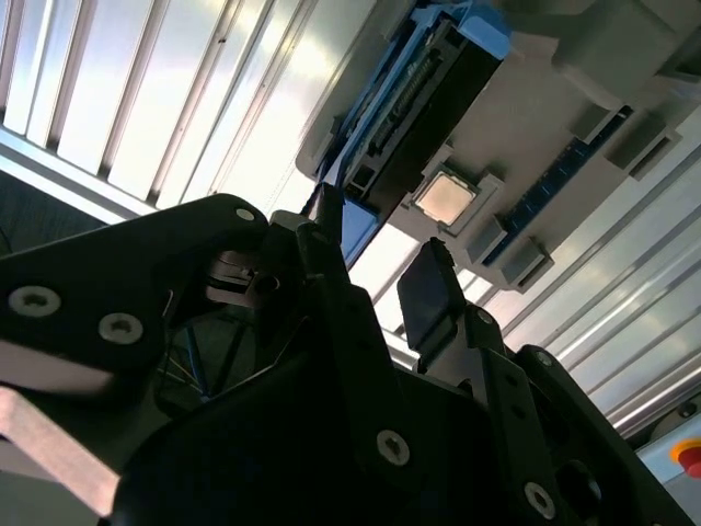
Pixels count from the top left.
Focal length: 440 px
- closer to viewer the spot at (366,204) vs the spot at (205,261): the spot at (205,261)
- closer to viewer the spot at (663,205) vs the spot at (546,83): the spot at (546,83)
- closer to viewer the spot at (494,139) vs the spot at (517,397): the spot at (517,397)
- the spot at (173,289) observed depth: 91 mm
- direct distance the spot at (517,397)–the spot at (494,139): 241 mm
